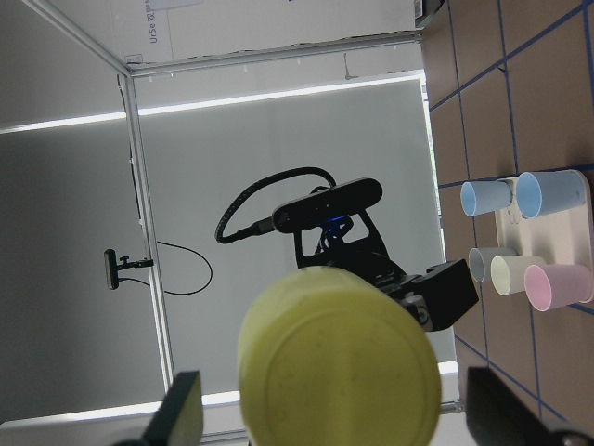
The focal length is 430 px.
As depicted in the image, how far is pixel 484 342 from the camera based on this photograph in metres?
1.167

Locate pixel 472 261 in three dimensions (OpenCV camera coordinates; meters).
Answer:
(0.383, 0.093, 0.965)

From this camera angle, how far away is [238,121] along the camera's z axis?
233.5 centimetres

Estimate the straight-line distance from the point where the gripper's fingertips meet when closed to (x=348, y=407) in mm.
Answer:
14

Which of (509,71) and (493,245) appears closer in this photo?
(509,71)

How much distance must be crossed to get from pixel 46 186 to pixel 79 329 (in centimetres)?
80.4

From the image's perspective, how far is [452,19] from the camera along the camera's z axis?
109.2 cm

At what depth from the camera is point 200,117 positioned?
2.336 meters

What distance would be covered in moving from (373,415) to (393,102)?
2.338 metres

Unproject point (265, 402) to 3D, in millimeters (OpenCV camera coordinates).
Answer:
(-12, 63, 147)

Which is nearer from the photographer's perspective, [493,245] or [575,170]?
[575,170]

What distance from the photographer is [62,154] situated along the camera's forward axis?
232.0cm

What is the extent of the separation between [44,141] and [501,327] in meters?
2.375

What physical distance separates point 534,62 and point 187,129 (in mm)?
1894

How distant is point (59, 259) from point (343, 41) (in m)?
1.939

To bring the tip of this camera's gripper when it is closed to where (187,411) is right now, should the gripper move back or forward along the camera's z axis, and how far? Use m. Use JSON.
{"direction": "back", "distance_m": 0.033}

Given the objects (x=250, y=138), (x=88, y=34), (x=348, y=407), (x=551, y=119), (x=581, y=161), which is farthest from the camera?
(x=250, y=138)

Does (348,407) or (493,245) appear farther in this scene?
(493,245)

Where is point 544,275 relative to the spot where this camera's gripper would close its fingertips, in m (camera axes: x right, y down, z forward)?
(0.395, 0.032, 0.558)

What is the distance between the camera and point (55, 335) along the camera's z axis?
2371 mm

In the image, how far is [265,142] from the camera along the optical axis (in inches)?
92.17

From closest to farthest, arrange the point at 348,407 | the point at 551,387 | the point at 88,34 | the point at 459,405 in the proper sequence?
the point at 348,407 < the point at 551,387 < the point at 88,34 < the point at 459,405

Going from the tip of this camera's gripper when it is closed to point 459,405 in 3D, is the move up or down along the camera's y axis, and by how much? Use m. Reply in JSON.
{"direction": "down", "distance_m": 0.548}

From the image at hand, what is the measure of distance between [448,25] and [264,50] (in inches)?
21.27

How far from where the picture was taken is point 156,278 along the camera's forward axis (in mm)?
1284

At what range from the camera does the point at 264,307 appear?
17.7cm

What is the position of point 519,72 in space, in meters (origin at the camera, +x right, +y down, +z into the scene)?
(0.419, -0.286, 0.826)
